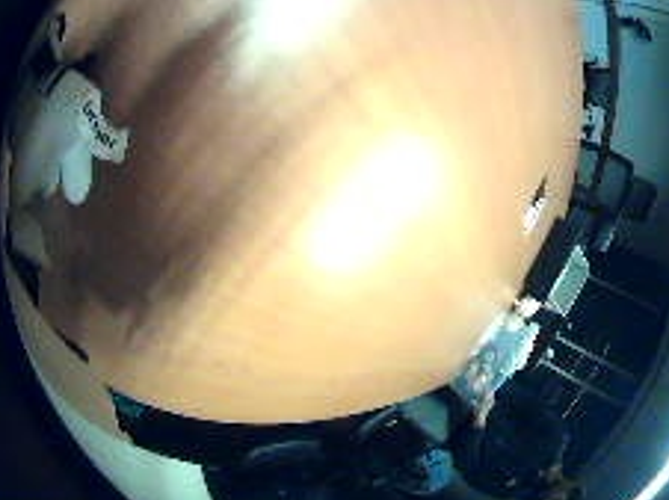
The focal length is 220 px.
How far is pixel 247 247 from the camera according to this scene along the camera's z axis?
0.17 m

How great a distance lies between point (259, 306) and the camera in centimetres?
19.8

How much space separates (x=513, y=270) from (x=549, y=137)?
0.47 m

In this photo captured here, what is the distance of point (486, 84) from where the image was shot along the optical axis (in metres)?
0.18

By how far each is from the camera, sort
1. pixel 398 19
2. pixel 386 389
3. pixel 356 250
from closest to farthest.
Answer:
1. pixel 398 19
2. pixel 356 250
3. pixel 386 389

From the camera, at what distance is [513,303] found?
0.93 metres

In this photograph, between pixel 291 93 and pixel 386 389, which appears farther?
pixel 386 389

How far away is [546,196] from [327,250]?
0.77m

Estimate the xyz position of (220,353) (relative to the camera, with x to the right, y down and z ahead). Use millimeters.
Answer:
(-113, 101, 205)

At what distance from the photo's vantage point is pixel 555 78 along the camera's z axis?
239 millimetres

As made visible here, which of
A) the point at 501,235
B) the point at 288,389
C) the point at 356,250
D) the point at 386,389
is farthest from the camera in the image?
the point at 386,389

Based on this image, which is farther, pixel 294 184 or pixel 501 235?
pixel 501 235

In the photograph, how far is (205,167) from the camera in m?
0.13

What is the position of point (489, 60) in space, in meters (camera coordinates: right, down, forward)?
(0.175, -0.226, 0.159)

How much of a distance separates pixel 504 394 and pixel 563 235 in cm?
383.5

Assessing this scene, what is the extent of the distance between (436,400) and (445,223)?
5.614 ft

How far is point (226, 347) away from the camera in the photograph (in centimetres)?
20.5

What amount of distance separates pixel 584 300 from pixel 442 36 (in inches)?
209.54

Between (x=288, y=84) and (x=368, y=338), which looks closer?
(x=288, y=84)

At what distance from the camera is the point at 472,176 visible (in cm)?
24.6

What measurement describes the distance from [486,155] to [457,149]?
0.261ft

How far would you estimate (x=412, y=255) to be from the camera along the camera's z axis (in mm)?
264

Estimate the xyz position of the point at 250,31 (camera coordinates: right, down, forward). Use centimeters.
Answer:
(-6.2, -12.1, 9.2)
